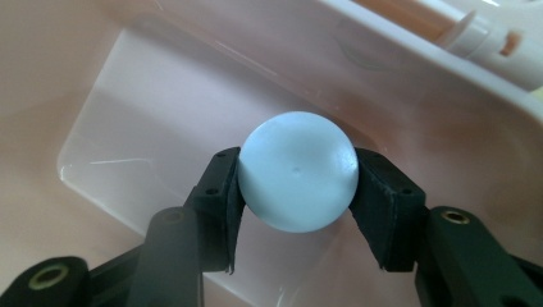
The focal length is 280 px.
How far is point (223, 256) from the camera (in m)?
0.075
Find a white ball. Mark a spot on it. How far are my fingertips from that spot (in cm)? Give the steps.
Where the fingertips would meet: at (293, 169), depth ~ 11.2 cm
White ball: at (299, 163), depth ~ 8.3 cm
Forward = object depth - fingertip depth = 8.3 - 11.2 = -2.9 cm
Right of the fingertips ~ -0.1 cm
Down from the fingertips ~ -0.4 cm
Straight-line distance = sqrt(forward**2 + right**2 + down**2) = sqrt((-2.9)**2 + (-0.1)**2 + (-0.4)**2) = 2.9 cm
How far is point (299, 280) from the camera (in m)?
0.195
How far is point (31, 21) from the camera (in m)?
0.148
